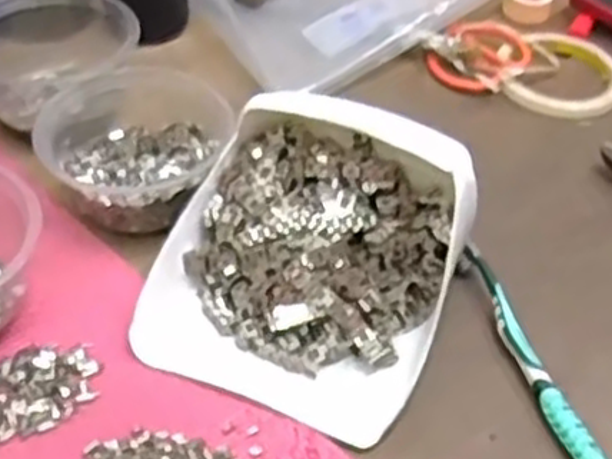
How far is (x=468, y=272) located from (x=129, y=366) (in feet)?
0.676

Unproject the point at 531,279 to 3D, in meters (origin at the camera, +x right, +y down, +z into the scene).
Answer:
(0.138, 0.031, 0.577)

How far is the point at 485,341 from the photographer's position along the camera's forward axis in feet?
1.748

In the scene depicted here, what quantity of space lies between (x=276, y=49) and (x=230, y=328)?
0.263 metres

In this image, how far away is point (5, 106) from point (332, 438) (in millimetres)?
323

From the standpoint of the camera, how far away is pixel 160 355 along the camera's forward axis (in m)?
0.500

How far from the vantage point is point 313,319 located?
50.8cm

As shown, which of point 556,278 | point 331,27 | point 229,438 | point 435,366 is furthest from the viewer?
point 331,27

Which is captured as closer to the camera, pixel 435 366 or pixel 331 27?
pixel 435 366

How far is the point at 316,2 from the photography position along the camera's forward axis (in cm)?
74.0

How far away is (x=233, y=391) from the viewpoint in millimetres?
491

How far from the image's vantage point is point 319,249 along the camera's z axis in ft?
1.693

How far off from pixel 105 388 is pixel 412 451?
16.2 centimetres

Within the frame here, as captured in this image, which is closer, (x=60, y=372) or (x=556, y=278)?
(x=60, y=372)

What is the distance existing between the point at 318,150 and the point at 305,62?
0.519 ft

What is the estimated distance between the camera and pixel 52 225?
0.564 m

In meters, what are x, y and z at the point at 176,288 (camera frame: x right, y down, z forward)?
(-0.072, 0.033, 0.525)

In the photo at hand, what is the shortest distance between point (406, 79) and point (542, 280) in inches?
8.54

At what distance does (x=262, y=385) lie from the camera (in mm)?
494

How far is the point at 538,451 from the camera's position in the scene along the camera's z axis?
486 mm

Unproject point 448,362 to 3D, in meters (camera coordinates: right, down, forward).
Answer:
(0.078, 0.073, 0.518)

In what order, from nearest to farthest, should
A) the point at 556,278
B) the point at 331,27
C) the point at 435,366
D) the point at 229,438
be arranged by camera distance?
the point at 229,438 < the point at 435,366 < the point at 556,278 < the point at 331,27

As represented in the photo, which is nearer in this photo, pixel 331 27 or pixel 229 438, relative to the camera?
pixel 229 438
